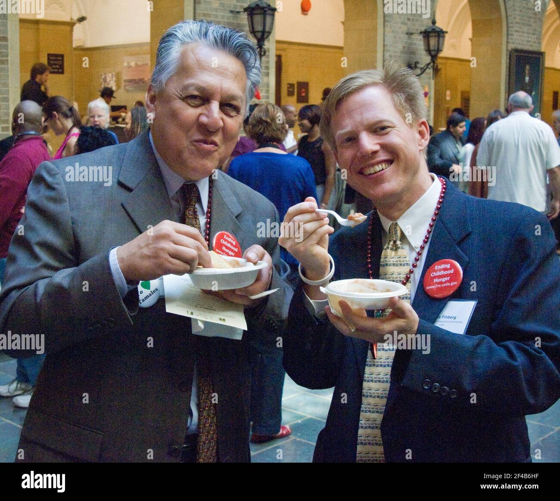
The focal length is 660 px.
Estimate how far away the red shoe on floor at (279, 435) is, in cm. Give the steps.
Endpoints: (250, 440), (291, 429)
Physical size ≈ 26.7 cm
Size in the image = √((291 - 250)² + (440 - 429)²) = 42 px
Distance = focal length × physical size / size in the image = 660 × 26.7 / 42 = 419.6 cm
